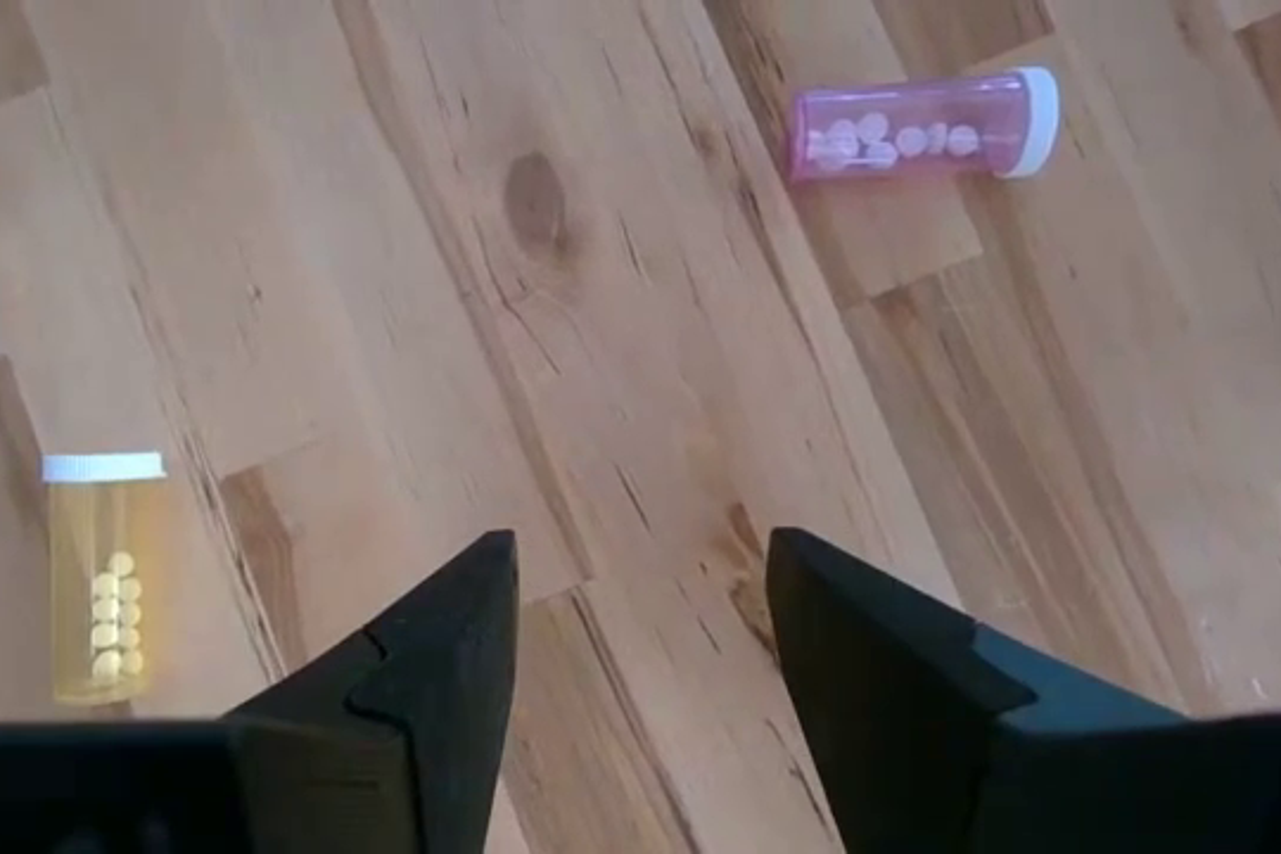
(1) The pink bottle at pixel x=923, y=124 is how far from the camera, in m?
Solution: 0.207 meters
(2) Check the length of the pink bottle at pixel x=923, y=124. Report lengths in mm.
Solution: 64 millimeters
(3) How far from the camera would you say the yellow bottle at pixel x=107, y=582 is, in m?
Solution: 0.205 meters
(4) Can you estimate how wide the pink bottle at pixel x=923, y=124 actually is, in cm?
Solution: 2.4 centimeters
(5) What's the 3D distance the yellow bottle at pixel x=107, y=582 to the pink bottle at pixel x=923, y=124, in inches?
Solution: 10.0 inches
